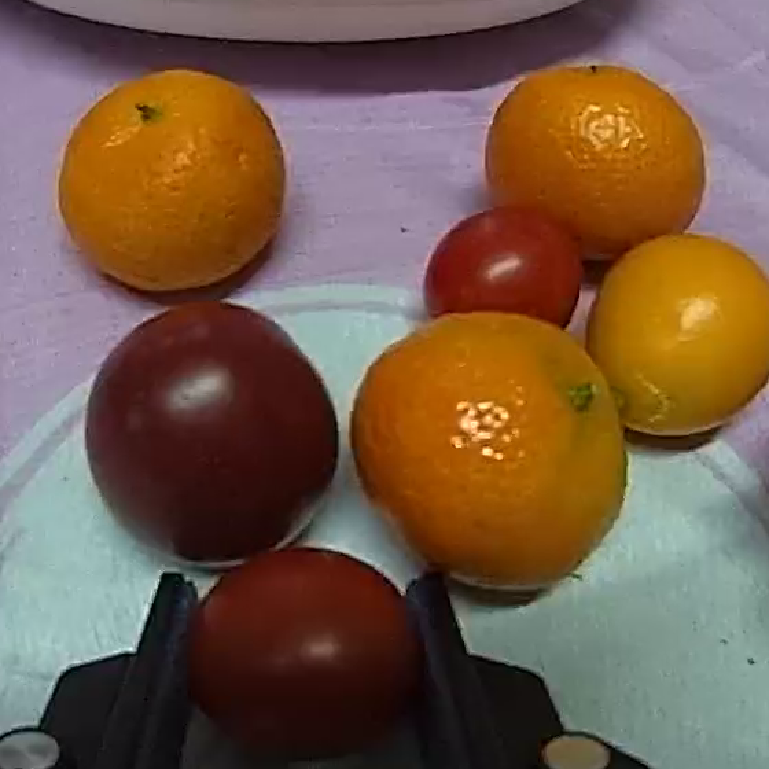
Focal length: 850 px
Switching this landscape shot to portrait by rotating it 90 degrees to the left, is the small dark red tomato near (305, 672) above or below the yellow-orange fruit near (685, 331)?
below

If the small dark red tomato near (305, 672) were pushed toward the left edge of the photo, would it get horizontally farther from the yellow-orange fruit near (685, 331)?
yes

